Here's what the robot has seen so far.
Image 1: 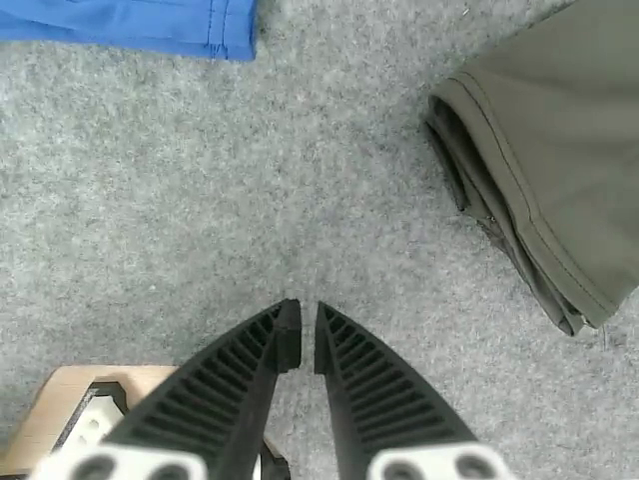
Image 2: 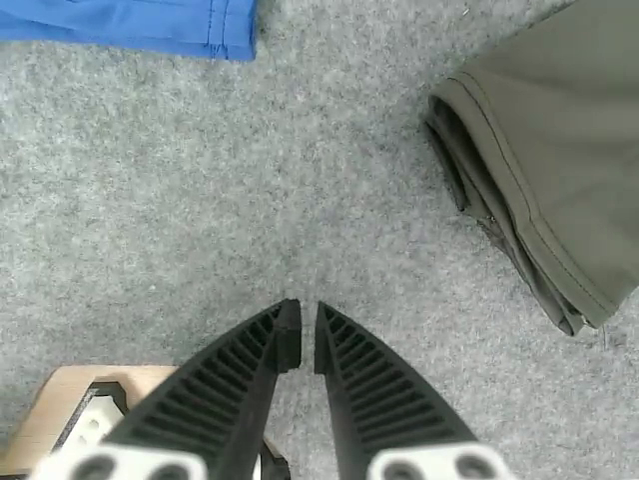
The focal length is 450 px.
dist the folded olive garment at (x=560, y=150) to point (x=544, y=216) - 3.5 cm.
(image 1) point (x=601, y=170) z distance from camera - 24.3 cm.
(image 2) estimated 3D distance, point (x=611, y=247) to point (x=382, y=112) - 14.5 cm.
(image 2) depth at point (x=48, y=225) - 22.1 cm.
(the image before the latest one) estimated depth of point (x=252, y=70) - 22.5 cm.
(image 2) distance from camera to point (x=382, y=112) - 23.8 cm.
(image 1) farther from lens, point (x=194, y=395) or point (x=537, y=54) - Point (x=537, y=54).
